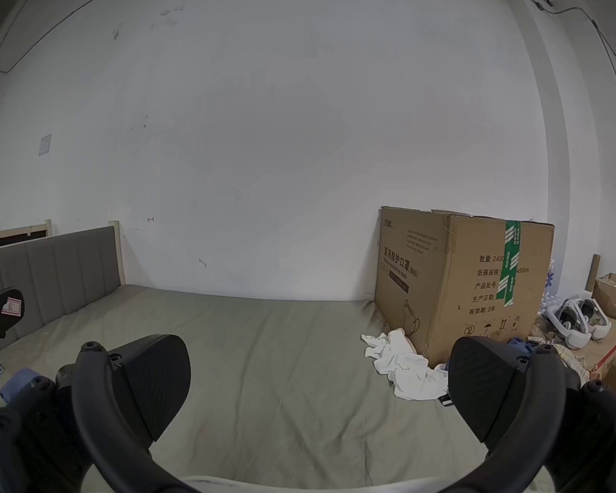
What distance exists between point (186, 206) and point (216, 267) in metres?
0.361

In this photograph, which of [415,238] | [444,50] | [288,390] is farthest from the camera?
[444,50]

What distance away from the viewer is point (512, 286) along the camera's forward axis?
57.2 centimetres

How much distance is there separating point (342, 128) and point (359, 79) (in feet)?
1.041

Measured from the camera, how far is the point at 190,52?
37.63 inches

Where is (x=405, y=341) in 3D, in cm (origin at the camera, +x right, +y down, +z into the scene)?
(32.4, 32.5, 71.2)

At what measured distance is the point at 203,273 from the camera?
47.24 inches

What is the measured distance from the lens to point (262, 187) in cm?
112.3

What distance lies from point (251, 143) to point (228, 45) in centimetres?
66.1

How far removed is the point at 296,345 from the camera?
79.3 centimetres

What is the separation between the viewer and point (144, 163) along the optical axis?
1080mm

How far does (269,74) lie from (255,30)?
1.175 ft

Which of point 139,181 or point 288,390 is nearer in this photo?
point 288,390

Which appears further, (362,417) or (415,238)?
(415,238)

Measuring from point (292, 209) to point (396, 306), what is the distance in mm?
660

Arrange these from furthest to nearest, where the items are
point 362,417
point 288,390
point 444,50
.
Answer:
point 444,50 → point 288,390 → point 362,417

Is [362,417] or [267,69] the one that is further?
[267,69]

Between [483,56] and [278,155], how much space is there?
5.300 feet

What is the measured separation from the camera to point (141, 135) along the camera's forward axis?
1.046 metres

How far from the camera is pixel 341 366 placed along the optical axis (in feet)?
2.228

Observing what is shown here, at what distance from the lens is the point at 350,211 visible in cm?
115.2

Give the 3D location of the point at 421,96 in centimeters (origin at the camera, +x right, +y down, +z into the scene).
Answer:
(63.0, -83.1, 102.8)

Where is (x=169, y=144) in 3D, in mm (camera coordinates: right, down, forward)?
(-769, -543, 1067)
